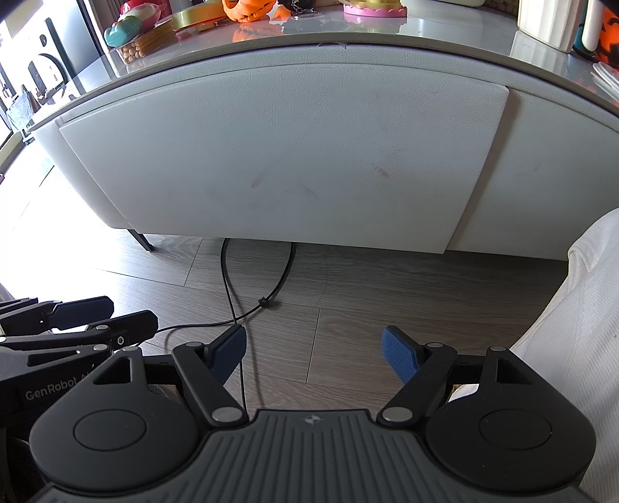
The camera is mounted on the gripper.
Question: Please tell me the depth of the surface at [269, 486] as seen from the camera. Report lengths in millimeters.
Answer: The camera is 29 millimeters from the surface at [269, 486].

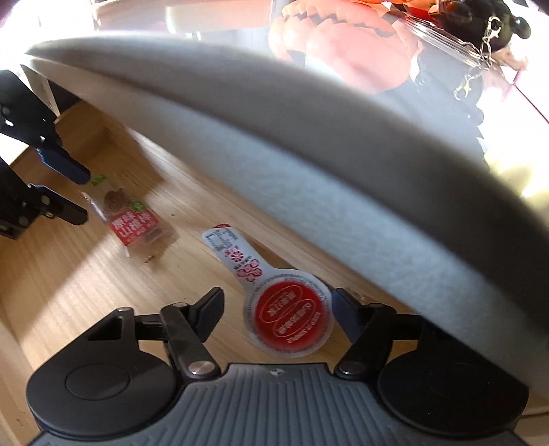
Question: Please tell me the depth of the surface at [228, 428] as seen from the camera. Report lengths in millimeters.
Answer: The camera is 37 millimeters from the surface at [228, 428].

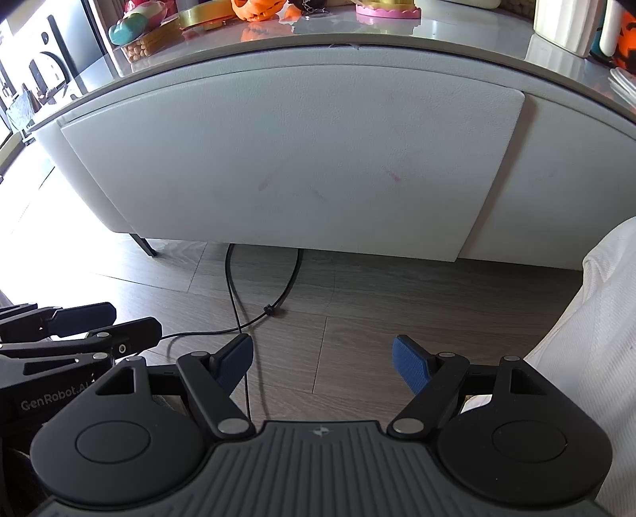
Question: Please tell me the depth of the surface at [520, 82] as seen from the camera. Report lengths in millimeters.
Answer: The camera is 129 millimeters from the surface at [520, 82].

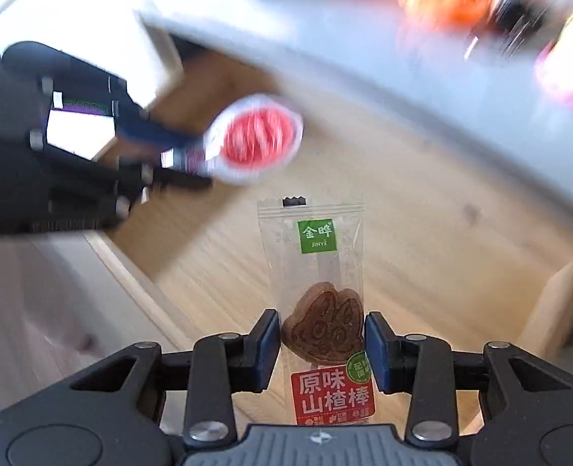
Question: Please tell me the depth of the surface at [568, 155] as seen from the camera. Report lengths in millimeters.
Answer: The camera is 129 millimeters from the surface at [568, 155].

